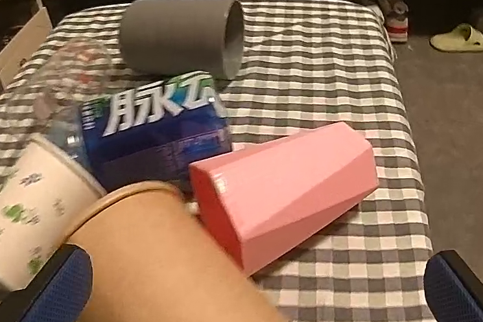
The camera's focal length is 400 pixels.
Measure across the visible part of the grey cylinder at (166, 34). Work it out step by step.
Real size ≈ 11.0 cm
Edges: (119, 32), (242, 39)
Apparent size = √((242 - 119)² + (39 - 32)²) = 123 px
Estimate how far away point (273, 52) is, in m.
0.382
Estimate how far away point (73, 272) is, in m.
0.096
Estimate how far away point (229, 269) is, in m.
0.162
